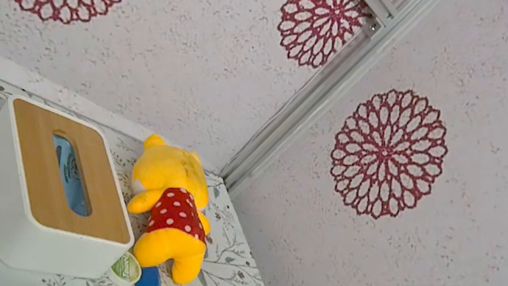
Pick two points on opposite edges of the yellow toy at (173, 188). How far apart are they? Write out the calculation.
Real span ≈ 15.9 cm
Opposite edges: (162, 262), (179, 149)
Span in the image = √((179 − 162)² + (262 − 149)²) = 114 px
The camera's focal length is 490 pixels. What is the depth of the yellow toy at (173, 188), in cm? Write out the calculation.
Depth = focal length × real span ÷ span in the image = 490 × 15.9 ÷ 114 = 68.3 cm
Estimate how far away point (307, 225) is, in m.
0.895
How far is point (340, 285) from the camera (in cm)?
83.7
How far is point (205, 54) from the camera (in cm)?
77.9
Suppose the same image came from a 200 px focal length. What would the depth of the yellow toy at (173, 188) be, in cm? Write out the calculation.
Depth = focal length × real span ÷ span in the image = 200 × 15.9 ÷ 114 = 27.9 cm
